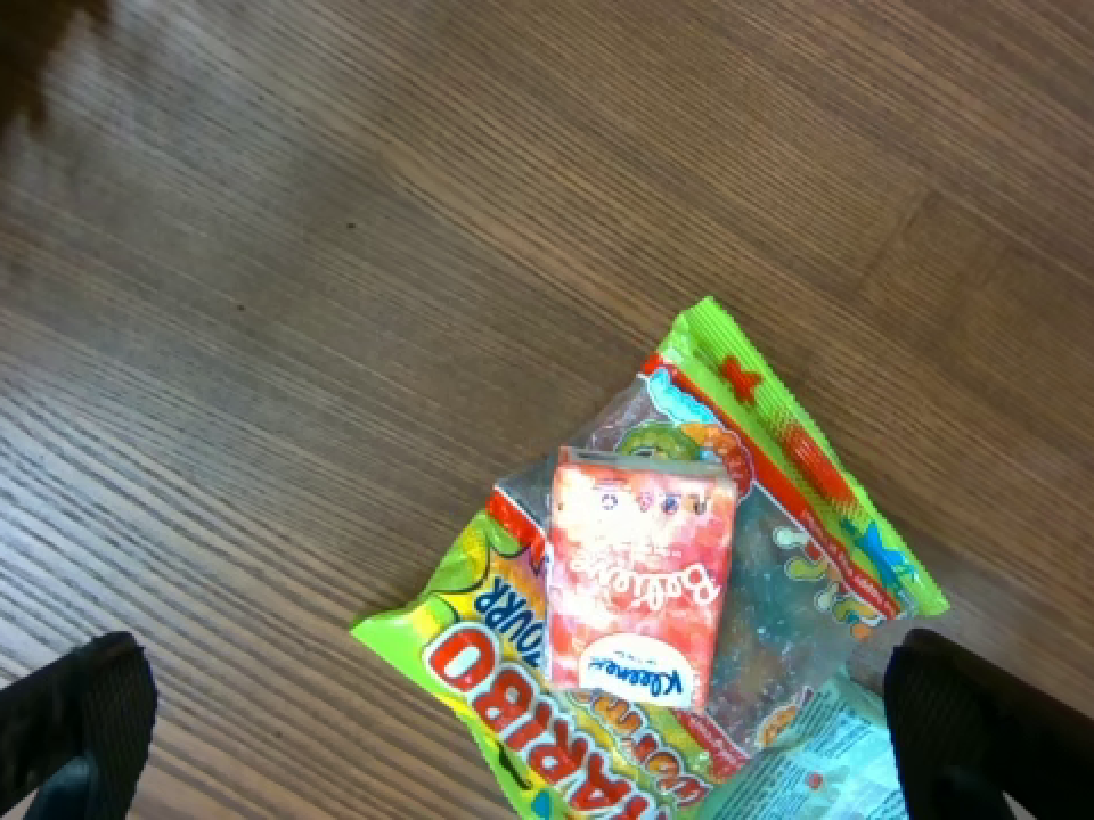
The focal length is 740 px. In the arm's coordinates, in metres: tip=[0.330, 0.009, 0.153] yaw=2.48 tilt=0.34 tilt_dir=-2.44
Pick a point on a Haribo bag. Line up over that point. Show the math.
Haribo bag: at (596, 755)
Where the gripper would land: (488, 447)
Offset right in the image ≈ 0.035 m
Offset up in the image ≈ -0.101 m
Image right, in the arm's axes = (cos(yaw), sin(yaw)) = (cos(2.48), sin(2.48)) = (-0.789, 0.614)
Image up, in the arm's axes = (-sin(yaw), cos(yaw)) = (-0.614, -0.789)
Move = offset right × image right + offset up × image up = 0.035 × (-0.789, 0.614) + (-0.101) × (-0.614, -0.789) = (0.034, 0.101) m
Target = tip + move = (0.330, 0.009) + (0.034, 0.101) = (0.364, 0.110) m
Length of the move = √(0.034² + 0.101²) = 0.107 m
Lined up before moving (within 0.02 m)? 0.107 ≥ 0.02, so no
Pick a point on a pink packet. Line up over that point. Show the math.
Pink packet: at (641, 509)
Where the gripper would land: (488, 447)
Offset right in the image ≈ 0.041 m
Offset up in the image ≈ -0.007 m
Image right, in the arm's axes = (cos(yaw), sin(yaw)) = (cos(2.48), sin(2.48)) = (-0.789, 0.614)
Image up, in the arm's axes = (-sin(yaw), cos(yaw)) = (-0.614, -0.789)
Move = offset right × image right + offset up × image up = 0.041 × (-0.789, 0.614) + (-0.007) × (-0.614, -0.789) = (-0.028, 0.031) m
Target = tip + move = (0.330, 0.009) + (-0.028, 0.031) = (0.302, 0.040) m
Length of the move = √((-0.028)² + 0.031²) = 0.042 m
Lined up before moving (within 0.02 m)? 0.042 ≥ 0.02, so no
